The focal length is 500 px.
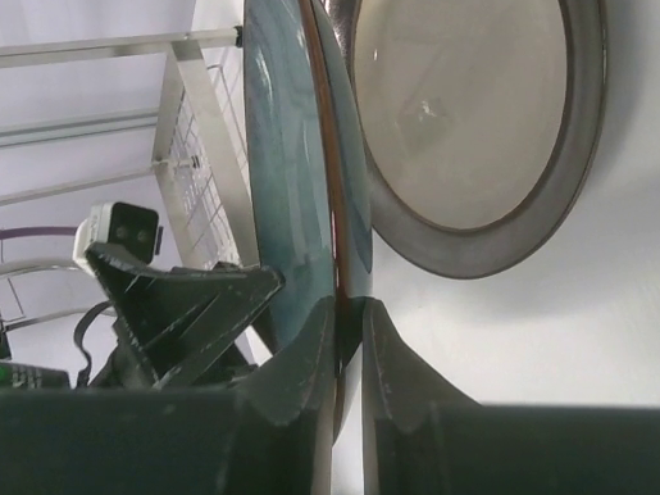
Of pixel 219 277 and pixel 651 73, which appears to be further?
pixel 219 277

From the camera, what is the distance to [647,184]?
204mm

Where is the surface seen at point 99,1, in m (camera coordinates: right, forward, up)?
(-0.308, 0.676, 0.328)

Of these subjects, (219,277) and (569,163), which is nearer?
(569,163)

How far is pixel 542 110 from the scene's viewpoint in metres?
0.236

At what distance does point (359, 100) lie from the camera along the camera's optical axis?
0.360m

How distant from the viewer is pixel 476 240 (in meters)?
0.274

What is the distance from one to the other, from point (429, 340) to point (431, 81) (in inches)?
7.60

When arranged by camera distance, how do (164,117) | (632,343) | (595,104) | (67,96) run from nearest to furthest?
(595,104), (632,343), (164,117), (67,96)

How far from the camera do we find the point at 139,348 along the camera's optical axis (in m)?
0.260

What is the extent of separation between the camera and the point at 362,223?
0.470 ft

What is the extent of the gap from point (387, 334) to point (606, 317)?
7.15 inches

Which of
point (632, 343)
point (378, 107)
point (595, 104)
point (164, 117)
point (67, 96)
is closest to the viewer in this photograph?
point (595, 104)

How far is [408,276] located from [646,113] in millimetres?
219

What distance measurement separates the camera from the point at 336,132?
0.136 m

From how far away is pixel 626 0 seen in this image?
192mm

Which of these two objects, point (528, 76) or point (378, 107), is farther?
point (378, 107)

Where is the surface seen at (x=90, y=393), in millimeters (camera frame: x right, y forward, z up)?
(-16, 34, -10)

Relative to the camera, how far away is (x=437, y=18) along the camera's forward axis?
0.944ft

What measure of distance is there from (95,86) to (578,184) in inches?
32.98

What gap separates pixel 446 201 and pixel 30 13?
640 mm

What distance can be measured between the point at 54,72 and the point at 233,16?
0.369m

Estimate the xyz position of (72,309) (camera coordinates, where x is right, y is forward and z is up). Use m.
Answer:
(-0.435, 0.861, -0.105)
